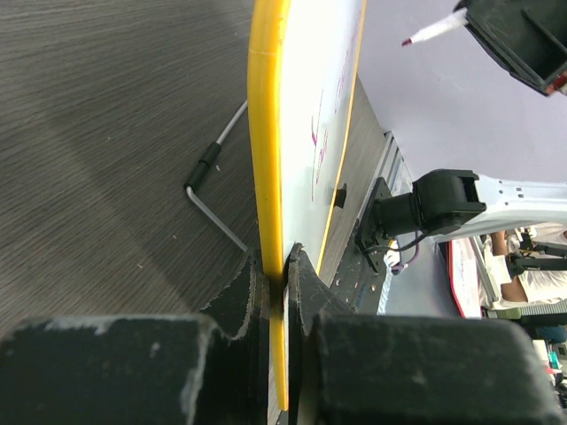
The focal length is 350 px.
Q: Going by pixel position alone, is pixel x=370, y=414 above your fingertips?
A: No.
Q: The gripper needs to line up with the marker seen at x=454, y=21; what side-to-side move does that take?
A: Best guess: 12.1 cm right.
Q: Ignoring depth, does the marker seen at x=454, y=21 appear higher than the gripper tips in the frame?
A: Yes.
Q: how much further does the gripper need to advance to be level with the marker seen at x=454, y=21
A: The marker seen at x=454, y=21: 17.1 cm.
